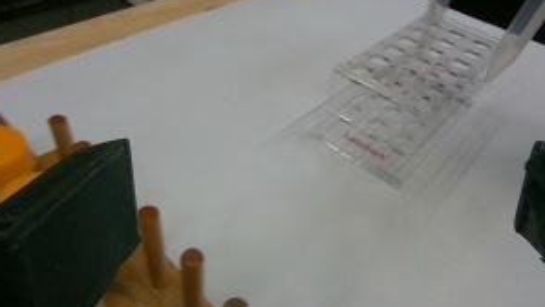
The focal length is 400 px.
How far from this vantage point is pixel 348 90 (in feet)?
0.984

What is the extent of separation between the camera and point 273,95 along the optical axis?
37.8 cm

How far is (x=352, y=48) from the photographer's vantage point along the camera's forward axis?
0.454 metres

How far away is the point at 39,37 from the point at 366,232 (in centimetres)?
41.8

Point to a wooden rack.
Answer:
(167, 306)

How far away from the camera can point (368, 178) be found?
311 millimetres

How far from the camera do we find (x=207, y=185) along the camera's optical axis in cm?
29.4

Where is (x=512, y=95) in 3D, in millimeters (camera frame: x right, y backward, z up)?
(257, -411, 61)

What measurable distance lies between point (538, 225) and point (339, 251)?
0.630 ft

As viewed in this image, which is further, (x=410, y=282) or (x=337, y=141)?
(x=337, y=141)

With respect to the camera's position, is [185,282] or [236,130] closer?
[185,282]

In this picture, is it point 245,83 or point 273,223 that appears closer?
point 273,223

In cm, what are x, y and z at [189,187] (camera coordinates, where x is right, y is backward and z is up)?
(-6.0, -29.2, -2.4)

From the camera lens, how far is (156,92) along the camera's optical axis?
1.204 ft

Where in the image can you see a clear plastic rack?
(403, 105)

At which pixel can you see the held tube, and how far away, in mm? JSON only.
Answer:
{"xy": [529, 22], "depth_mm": 245}

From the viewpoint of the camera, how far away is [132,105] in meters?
0.352

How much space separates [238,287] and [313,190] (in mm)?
93

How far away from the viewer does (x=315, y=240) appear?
0.268 meters

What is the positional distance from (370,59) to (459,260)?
15.9 centimetres
